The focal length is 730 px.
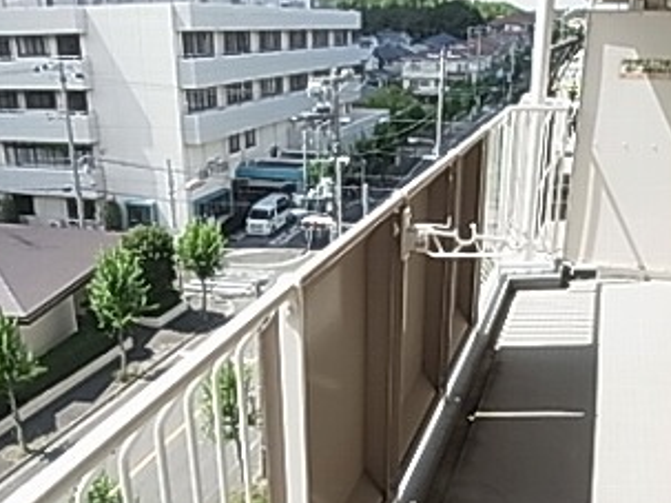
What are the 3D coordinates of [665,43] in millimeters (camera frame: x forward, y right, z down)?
(4539, 1961, -1222)

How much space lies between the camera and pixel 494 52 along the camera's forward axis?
14975 mm

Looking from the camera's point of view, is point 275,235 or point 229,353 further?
point 275,235

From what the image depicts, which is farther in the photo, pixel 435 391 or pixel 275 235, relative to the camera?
pixel 275 235

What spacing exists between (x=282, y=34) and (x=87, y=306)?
47.6 feet

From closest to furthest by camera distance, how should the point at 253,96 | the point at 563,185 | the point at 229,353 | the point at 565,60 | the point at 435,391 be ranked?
the point at 229,353 → the point at 435,391 → the point at 563,185 → the point at 565,60 → the point at 253,96

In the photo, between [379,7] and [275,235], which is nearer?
[275,235]

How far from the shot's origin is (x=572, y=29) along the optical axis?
9642mm

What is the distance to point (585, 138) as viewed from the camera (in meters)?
4.77

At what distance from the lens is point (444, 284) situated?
8.92ft

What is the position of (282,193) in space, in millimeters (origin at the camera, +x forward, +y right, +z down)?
(23049, -1693, -1754)

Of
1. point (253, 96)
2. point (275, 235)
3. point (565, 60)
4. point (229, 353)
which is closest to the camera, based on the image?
point (229, 353)

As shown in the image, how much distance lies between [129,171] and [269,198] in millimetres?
4688

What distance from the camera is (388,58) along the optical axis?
2956 cm

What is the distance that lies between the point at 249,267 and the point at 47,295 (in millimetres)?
4616

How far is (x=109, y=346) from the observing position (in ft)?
48.2

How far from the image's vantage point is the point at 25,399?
12.4 meters

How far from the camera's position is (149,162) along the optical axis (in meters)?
23.0

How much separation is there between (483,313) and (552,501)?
146 cm

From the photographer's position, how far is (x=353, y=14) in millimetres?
30706

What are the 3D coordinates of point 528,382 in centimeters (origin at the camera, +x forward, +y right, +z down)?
(320, 85, 58)

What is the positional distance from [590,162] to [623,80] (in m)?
0.52

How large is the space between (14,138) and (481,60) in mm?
14695
